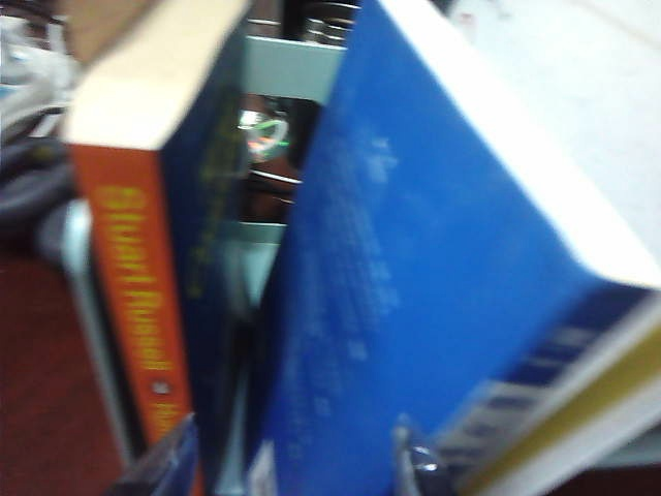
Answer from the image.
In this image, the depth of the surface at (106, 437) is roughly 10.7 in.
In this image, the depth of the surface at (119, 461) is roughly 10.4 in.
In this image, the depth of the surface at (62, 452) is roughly 10.3 in.
